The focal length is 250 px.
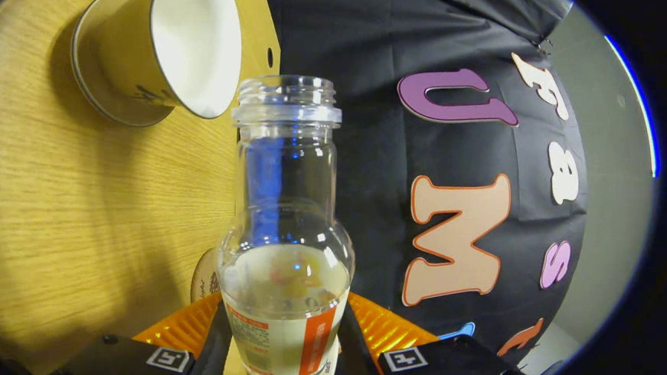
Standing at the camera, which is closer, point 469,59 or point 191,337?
point 191,337

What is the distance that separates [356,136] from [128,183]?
0.554 metres

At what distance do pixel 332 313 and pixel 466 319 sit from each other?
724 millimetres

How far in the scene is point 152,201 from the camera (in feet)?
0.437

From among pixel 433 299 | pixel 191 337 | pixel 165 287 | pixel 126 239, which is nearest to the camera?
pixel 191 337

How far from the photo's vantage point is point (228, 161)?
0.289 meters

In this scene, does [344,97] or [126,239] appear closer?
[126,239]

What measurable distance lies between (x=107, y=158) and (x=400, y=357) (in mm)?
175

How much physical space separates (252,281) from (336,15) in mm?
894

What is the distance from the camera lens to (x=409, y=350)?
0.072 m

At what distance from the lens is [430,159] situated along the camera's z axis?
602mm

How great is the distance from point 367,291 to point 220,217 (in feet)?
1.483

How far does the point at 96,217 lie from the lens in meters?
0.080

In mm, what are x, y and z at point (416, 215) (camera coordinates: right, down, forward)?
(210, 77, 580)

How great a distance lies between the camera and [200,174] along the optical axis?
21.0 cm

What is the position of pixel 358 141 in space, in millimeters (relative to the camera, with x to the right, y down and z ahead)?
(65, -130, 609)

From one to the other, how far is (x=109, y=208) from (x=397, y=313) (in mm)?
656

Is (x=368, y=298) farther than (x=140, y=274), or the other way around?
(x=368, y=298)

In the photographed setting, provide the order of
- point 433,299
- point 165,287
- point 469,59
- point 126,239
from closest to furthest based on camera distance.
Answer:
point 126,239 → point 165,287 → point 433,299 → point 469,59

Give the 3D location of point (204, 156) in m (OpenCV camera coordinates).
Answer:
(-0.129, -0.036, 0.220)

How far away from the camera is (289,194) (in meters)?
0.085

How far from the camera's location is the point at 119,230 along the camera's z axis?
0.097m

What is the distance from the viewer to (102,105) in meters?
0.064
